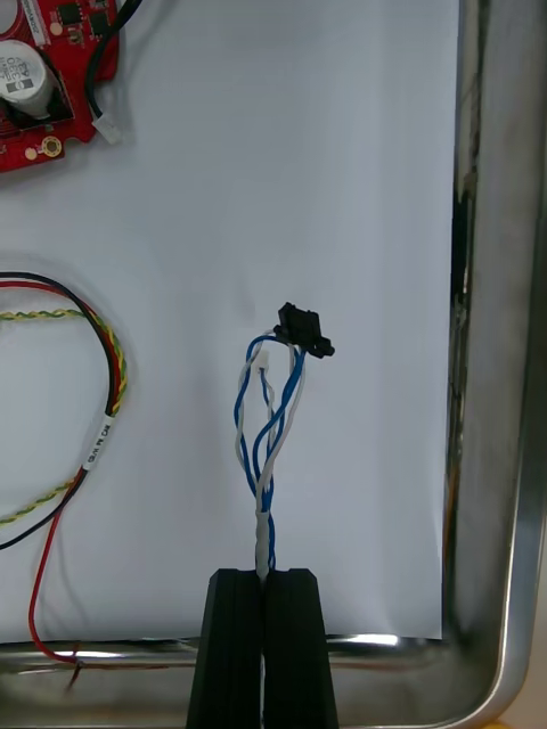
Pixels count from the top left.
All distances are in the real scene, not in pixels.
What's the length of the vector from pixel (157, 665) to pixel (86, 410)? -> approximately 11.4 centimeters
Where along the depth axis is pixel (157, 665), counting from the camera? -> approximately 18.9 centimeters
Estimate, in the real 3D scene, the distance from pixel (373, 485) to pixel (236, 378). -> approximately 6.7 centimeters
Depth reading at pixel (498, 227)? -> approximately 13.5 centimeters
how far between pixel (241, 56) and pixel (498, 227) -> approximately 9.5 centimeters
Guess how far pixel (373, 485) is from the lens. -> approximately 17.3 centimeters
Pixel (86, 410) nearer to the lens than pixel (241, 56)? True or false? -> false
